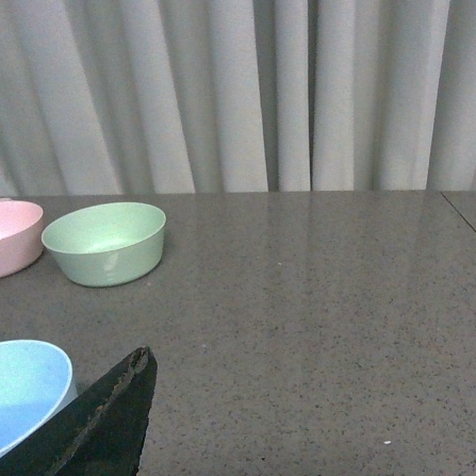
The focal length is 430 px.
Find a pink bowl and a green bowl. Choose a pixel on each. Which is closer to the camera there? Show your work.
Pink bowl: pixel (6, 223), depth: about 48.0 cm
Green bowl: pixel (127, 252), depth: about 38.7 cm
Depths: 38.7 < 48.0
Answer: green bowl
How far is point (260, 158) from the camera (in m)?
0.62
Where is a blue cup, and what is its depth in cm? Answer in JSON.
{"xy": [1, 389], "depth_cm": 22.3}
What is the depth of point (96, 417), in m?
0.07
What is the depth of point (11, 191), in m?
0.64
